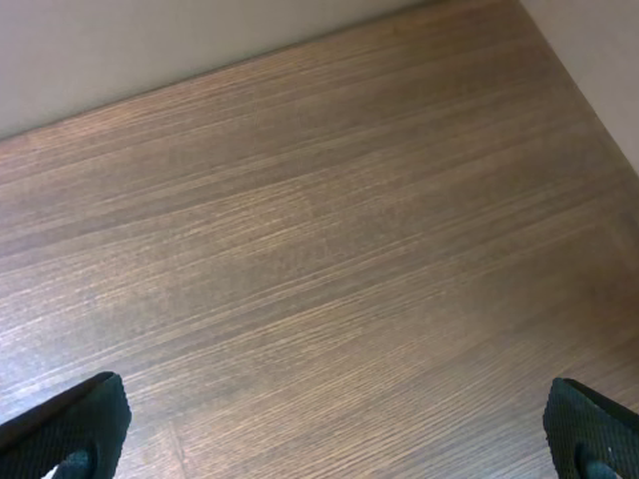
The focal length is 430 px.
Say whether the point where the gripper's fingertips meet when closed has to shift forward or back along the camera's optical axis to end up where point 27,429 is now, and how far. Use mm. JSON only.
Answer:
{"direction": "back", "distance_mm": 27}

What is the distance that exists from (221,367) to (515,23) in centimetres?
47.2

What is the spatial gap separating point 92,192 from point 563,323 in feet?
1.417

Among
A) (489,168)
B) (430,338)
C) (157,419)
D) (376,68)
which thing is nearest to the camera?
(157,419)

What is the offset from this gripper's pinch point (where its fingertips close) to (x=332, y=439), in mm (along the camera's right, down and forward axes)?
(7, 122, 241)

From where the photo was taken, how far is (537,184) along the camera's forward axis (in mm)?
411

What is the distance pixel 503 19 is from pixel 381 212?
0.278 m

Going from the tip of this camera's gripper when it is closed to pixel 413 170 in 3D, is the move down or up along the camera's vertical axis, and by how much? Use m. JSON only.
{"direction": "up", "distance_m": 0.100}

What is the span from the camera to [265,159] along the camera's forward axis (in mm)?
405

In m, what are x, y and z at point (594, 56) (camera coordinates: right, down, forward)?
(0.277, -0.184, 0.420)

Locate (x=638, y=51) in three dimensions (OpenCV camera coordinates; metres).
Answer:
(0.289, -0.171, 0.377)

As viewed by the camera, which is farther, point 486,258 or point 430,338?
point 486,258

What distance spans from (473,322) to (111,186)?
340 millimetres

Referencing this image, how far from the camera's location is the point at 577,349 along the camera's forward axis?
366 millimetres

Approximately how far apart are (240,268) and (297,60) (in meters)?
0.222

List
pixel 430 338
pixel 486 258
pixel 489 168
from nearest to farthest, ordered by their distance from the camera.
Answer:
pixel 430 338 < pixel 486 258 < pixel 489 168

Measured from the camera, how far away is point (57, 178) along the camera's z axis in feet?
1.274

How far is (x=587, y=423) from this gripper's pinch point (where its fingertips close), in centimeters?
4.9

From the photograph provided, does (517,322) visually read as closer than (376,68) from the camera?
Yes

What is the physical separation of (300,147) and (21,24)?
22.7 cm

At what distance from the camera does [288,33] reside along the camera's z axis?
17.06 inches

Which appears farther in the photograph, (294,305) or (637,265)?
(637,265)

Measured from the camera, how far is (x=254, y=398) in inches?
13.48

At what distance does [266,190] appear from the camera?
1.296ft

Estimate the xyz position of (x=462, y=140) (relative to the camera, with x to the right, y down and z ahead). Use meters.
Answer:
(0.142, -0.098, 0.422)

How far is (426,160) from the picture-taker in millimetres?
413

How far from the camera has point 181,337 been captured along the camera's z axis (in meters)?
0.354
